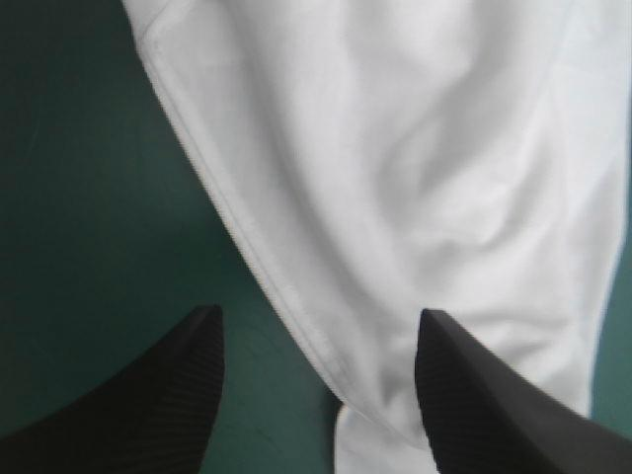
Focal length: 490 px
<question>For this image, determine the depth of the T-shirt at (416,148). Report lengths in cm. Spell it out.</question>
<answer>eighteen centimetres</answer>
<question>Q: distance between the T-shirt at (416,148) and the surface at (598,281)? Report lengths in cm. Spell it out.</question>
<answer>ten centimetres</answer>
<question>How far does the surface at (304,73) lie from the point of view of this shot? Report lengths in cm. Spell it out.</question>
<answer>seventeen centimetres</answer>
<question>Please tell me the depth of the surface at (259,358) as seen from the camera. Report lengths in cm. Spell it out.</question>
<answer>twenty centimetres</answer>
<question>For this image, determine the depth of the surface at (118,331). Report lengths in cm. Spell it out.</question>
<answer>nineteen centimetres</answer>
<question>What's the camera depth reading for the surface at (391,397)? Report lengths in cm. Spell it out.</question>
<answer>nineteen centimetres</answer>
<question>Distance from camera: which is greater, the surface at (598,281) or the surface at (71,26)?</question>
<answer>the surface at (598,281)</answer>
